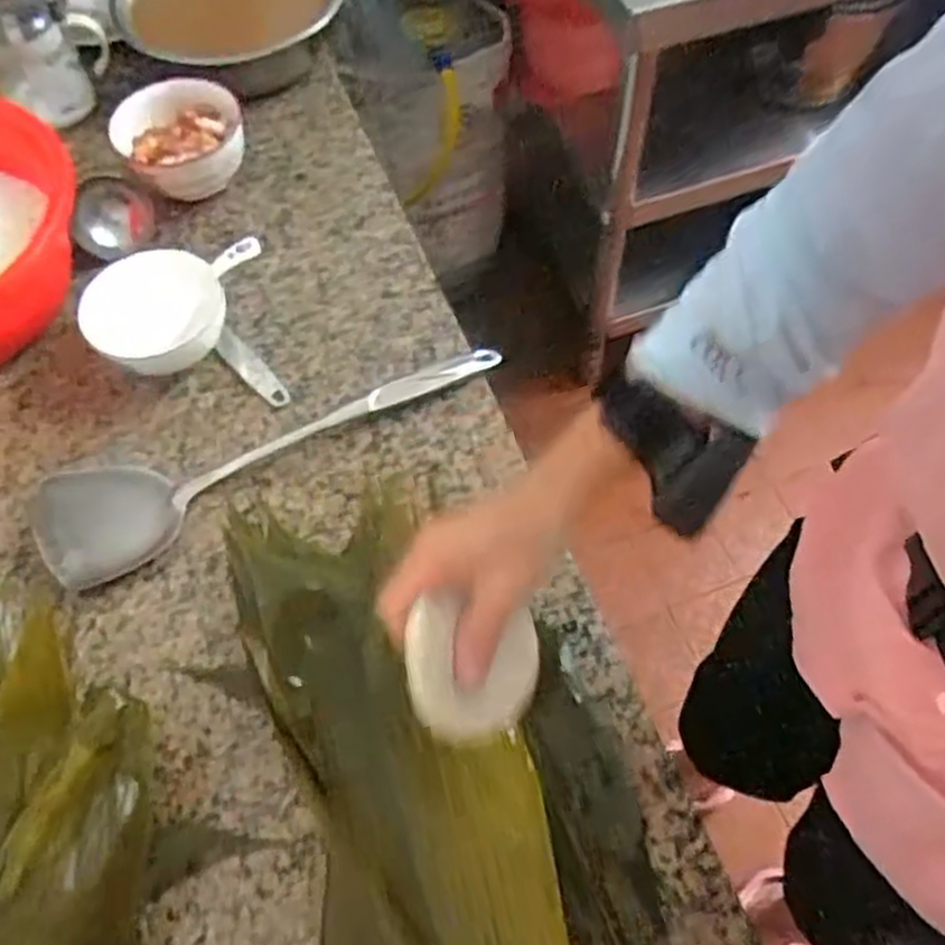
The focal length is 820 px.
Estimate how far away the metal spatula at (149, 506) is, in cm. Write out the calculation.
Opposite edges: (36, 546), (502, 361)
True size ≈ 38.3 cm
Size in the image = sqrt((502 - 36)^2 + (546 - 361)^2) = 501 px
Distance from the camera = focal length * true size / size in the image = 820 * 38.3 / 501 = 62.7 cm
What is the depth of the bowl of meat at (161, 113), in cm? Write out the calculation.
Opposite edges: (108, 137), (245, 138)
True size ≈ 12.5 cm
Size in the image = sqrt((245 - 108)^2 + (138 - 137)^2) = 137 px
Distance from the camera = focal length * true size / size in the image = 820 * 12.5 / 137 = 74.8 cm
